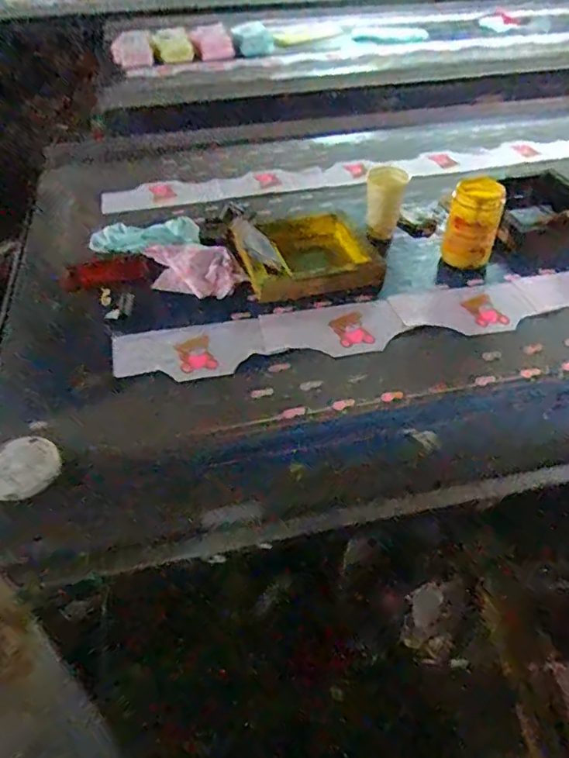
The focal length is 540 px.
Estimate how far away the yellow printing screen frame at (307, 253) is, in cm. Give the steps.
Edges: (241, 263), (377, 251)
Actual span ≈ 27.8 cm
Span in the image = sqrt((377 - 241)^2 + (263 - 251)^2) = 137 px
Depth = focal length * actual span / span in the image = 540 * 27.8 / 137 = 109.6 cm
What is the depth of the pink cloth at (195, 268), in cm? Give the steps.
Edges: (155, 279), (247, 279)
Actual span ≈ 18.2 cm
Span in the image = 247 - 155 = 92 px
Depth = focal length * actual span / span in the image = 540 * 18.2 / 92 = 106.8 cm
